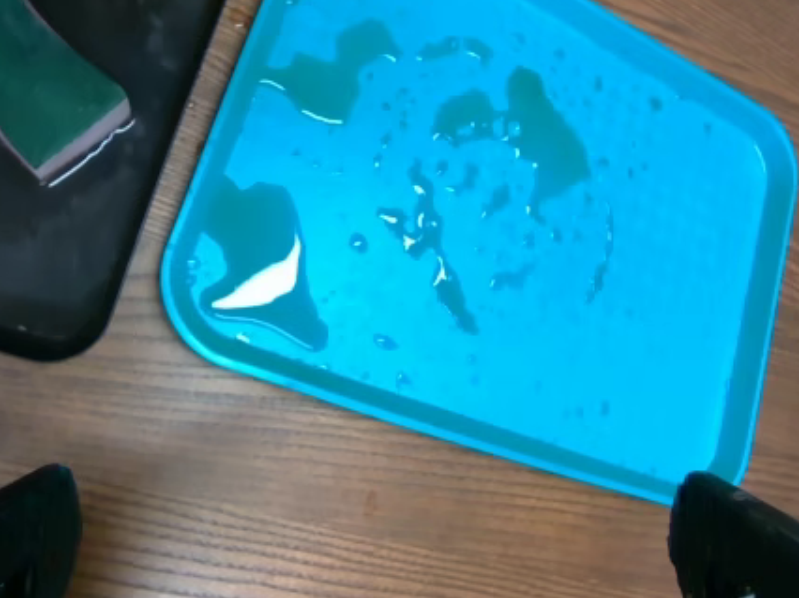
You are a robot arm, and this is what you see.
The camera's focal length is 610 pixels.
How far should the hand move laterally to line up with the sponge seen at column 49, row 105? Roughly is fine. 15 cm left
Project the fingertip-to-sponge vector onto the approach axis: how long is it? Roughly is fine. 21 cm
